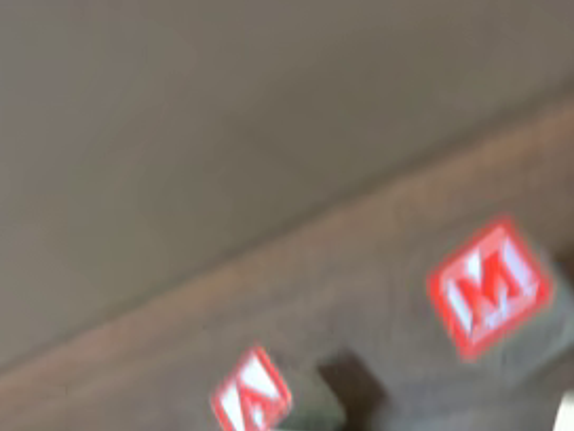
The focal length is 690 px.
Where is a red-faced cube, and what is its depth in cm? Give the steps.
Pixel: (509, 305)
Edge pixels: (460, 250), (545, 360)
Span in pixels = sqrt((545 - 460)**2 + (360 - 250)**2) = 139 px
Real span ~ 4.0 cm
Depth = focal length * real span / span in pixels = 690 * 4.0 / 139 = 19.9 cm
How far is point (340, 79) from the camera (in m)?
0.223
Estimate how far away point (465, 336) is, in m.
0.190
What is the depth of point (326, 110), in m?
0.236
